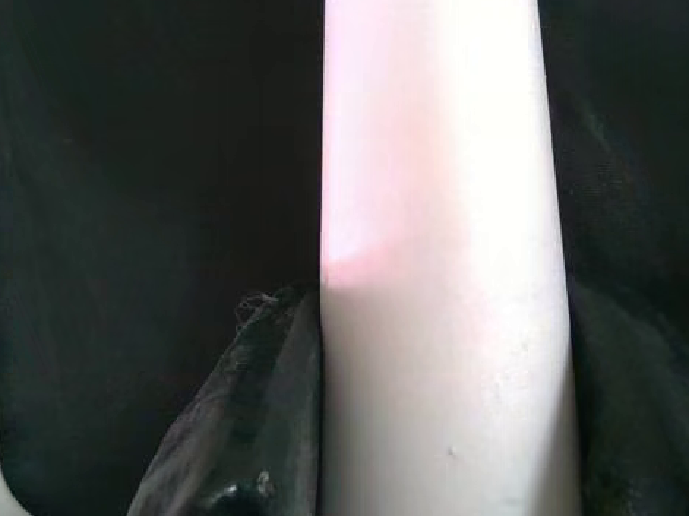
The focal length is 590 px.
the leg located at (x=430, y=196) z distance from camera: 3.1 in
lens-to-point at (x=65, y=202) distance: 5.5 in
the point at (x=672, y=237) camera distance: 3.8 in
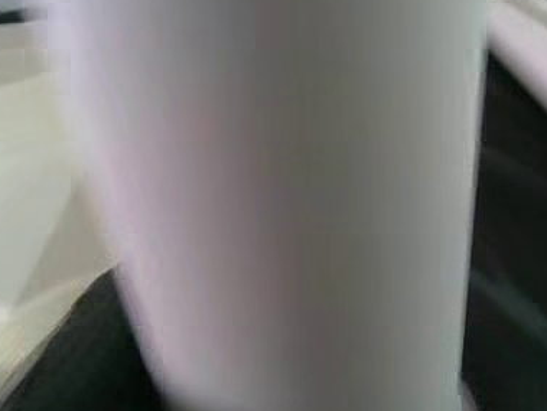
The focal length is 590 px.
the point at (x=224, y=385) z distance from camera: 2.6 in
lens-to-point at (x=241, y=368) distance: 2.5 in
the point at (x=77, y=367) camera distance: 2.5 in
